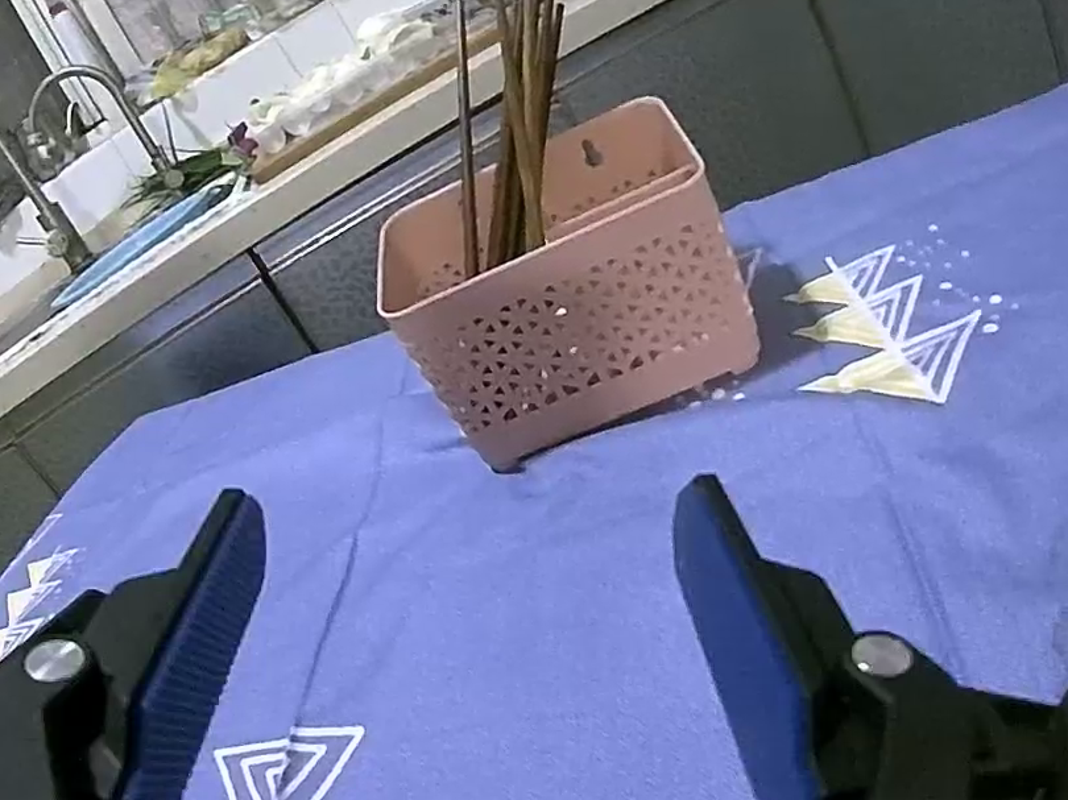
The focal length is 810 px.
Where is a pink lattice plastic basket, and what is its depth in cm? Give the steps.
Position in the image: (626, 310)
Edges: (407, 351), (721, 222)
Apparent span = √((721 − 407)² + (351 − 222)²) = 339 px
Actual span ≈ 15.5 cm
Depth = focal length × actual span / apparent span = 810 × 15.5 / 339 = 37.0 cm
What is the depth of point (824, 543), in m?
0.271
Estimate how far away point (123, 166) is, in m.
1.287
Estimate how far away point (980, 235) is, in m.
0.363
